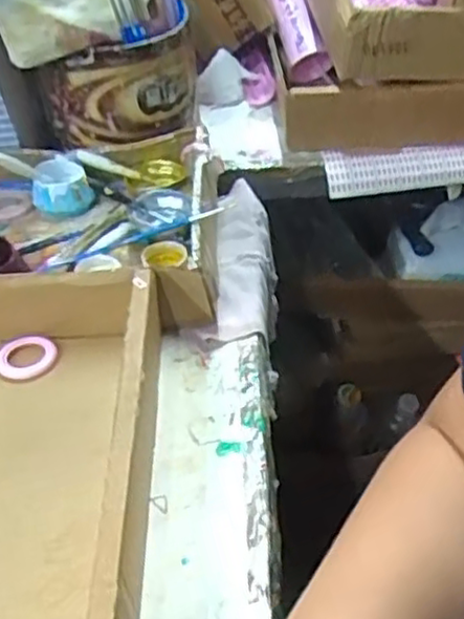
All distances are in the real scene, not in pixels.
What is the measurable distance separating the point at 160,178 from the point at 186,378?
21.6 cm

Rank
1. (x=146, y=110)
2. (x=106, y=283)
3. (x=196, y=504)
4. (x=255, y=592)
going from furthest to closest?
1. (x=146, y=110)
2. (x=106, y=283)
3. (x=196, y=504)
4. (x=255, y=592)

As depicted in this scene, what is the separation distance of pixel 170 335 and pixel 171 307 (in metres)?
0.019

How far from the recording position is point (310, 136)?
0.658m

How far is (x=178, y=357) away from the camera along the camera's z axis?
485mm

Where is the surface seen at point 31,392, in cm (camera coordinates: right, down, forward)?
(-12.3, 5.3, 46.6)

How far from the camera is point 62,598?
0.358 meters

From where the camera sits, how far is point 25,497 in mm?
408

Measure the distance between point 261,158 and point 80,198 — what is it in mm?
168

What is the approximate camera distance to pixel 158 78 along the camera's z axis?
1.953 ft

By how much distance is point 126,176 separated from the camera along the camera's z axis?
0.613 m

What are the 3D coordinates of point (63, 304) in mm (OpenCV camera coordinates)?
(-107, -2, 485)

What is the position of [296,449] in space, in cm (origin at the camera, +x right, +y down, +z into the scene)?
(8.9, 19.1, 96.6)

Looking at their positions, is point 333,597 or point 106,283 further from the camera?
point 106,283

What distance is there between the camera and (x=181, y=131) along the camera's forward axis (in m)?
0.615

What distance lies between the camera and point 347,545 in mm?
308

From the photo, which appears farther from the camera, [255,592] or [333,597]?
[255,592]

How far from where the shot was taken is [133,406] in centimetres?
38.5

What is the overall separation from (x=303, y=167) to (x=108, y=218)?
0.186 m

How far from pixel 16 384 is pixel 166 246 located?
148 mm

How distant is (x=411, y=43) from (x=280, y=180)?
161 mm

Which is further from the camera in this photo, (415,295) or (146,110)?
(415,295)

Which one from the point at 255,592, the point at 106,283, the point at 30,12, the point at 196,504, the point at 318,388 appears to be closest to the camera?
the point at 255,592
